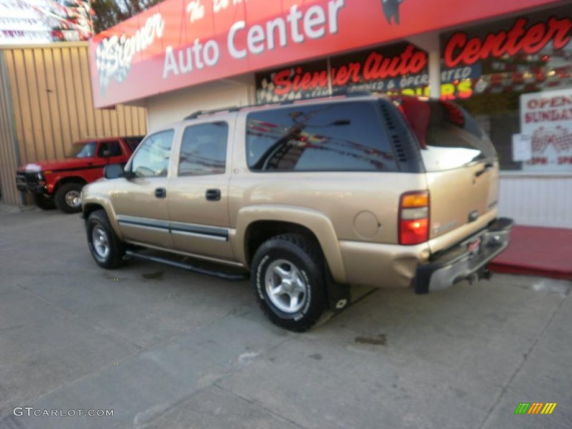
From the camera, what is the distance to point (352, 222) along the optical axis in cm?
349

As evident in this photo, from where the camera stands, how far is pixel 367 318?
171 inches

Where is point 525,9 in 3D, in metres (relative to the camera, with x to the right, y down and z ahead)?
(2.89, -2.47, 5.65)

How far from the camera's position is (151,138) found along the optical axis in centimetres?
555

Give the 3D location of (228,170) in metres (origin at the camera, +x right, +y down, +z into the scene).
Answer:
(-0.55, -0.41, 4.43)

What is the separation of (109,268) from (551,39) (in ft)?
22.1

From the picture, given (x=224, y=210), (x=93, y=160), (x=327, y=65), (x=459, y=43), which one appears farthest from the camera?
(x=93, y=160)

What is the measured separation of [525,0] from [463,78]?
67.8 inches

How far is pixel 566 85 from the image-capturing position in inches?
250

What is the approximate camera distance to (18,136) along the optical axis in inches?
585

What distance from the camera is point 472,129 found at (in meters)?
4.25

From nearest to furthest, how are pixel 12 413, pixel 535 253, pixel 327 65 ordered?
pixel 12 413, pixel 535 253, pixel 327 65

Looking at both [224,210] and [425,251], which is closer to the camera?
[425,251]

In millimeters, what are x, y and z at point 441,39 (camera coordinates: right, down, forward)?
(2383, -2692, 7211)

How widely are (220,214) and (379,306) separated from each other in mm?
1793

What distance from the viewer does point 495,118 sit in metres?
7.00

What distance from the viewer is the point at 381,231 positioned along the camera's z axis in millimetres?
3361

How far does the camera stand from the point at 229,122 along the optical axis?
4.52 m

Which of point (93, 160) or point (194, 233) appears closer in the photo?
point (194, 233)

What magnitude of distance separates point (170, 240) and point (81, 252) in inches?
134

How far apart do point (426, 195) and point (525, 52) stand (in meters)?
4.56

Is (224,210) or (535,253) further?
(535,253)

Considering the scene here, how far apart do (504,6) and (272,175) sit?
3785mm
